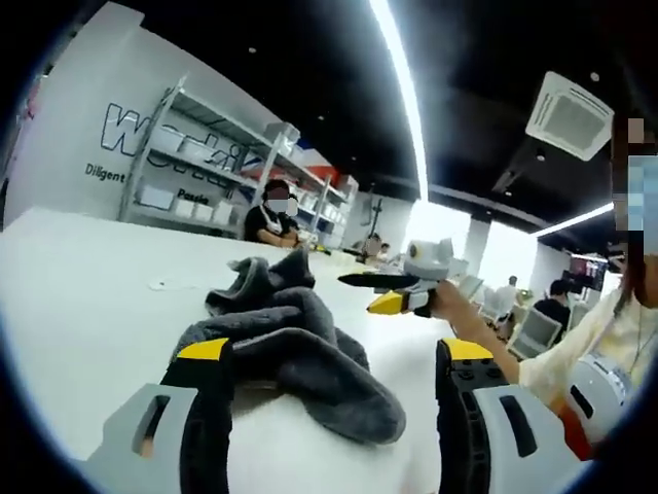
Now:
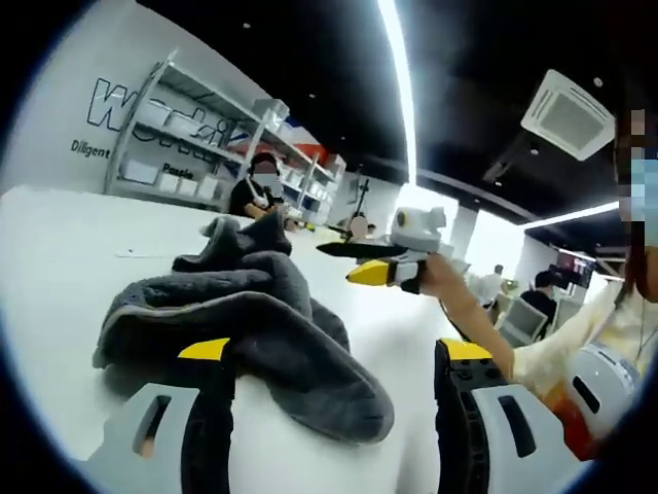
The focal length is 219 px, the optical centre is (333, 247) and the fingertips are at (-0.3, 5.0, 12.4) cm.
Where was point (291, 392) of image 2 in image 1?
[322, 406]
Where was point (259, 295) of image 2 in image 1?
[297, 331]
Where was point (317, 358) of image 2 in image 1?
[343, 378]
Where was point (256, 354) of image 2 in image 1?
[294, 377]
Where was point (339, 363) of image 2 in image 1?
[361, 381]
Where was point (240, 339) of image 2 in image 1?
[280, 364]
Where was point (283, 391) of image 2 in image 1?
[315, 405]
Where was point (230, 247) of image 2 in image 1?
[263, 285]
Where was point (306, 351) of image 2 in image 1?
[335, 372]
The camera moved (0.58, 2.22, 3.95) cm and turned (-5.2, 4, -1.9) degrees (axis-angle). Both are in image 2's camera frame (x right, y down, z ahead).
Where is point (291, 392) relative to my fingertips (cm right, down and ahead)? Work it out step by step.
Match in image 1: (322, 406)
Lens distortion: too large to triangulate
Depth by eye ≈ 13.5 cm
Right of the camera ≈ -3.1 cm
Down from the camera ≈ 10.8 cm
Offset = (right, down, depth) − fingertips = (-3.1, 10.8, 13.5) − (-0.3, 5.0, 12.4) = (-2.8, 5.8, 1.1) cm
Between the fingers? no
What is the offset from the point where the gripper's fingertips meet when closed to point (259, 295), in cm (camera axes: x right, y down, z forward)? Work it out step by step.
Match in image 1: (297, 331)
Lens distortion: too large to triangulate
Depth by eye ≈ 15.5 cm
Right of the camera ≈ -5.5 cm
Down from the camera ≈ 3.6 cm
Offset = (right, down, depth) − fingertips = (-5.5, 3.6, 15.5) − (-0.3, 5.0, 12.4) = (-5.2, -1.4, 3.1) cm
Between the fingers? no
